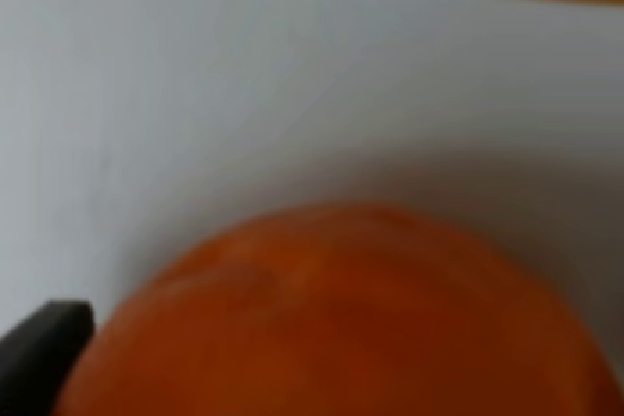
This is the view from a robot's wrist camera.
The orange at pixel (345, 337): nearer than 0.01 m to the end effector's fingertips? no
